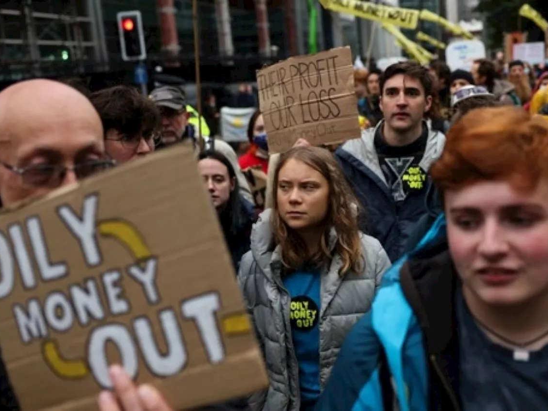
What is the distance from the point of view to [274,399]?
305 cm

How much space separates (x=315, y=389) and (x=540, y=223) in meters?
1.68

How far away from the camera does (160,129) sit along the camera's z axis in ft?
12.9

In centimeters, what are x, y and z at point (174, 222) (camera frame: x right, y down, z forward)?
(-18, 3, 140)

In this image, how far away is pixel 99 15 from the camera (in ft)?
82.5

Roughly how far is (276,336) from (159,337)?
1649 millimetres

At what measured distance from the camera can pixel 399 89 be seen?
15.6 ft

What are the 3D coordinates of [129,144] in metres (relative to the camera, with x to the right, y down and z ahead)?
(-0.53, -0.22, 2.91)

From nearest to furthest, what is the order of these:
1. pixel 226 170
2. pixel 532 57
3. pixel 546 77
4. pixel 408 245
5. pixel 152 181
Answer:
pixel 152 181 < pixel 408 245 < pixel 226 170 < pixel 546 77 < pixel 532 57

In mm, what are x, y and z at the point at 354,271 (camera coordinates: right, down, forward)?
(317, 260, 3077)

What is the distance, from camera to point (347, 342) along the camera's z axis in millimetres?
1771

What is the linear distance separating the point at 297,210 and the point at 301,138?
5.04ft

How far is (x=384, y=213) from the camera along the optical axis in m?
4.40

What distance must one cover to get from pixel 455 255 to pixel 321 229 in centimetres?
159

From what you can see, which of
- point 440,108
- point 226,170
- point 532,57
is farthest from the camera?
point 532,57

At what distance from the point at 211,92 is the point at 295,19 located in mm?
26139

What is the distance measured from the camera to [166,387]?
1.42 m

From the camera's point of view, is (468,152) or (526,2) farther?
(526,2)

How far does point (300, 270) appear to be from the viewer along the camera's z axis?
123 inches

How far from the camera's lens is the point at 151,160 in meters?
1.38

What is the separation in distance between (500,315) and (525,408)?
19cm

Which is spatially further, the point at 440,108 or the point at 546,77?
the point at 546,77

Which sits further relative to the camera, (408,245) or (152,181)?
(408,245)
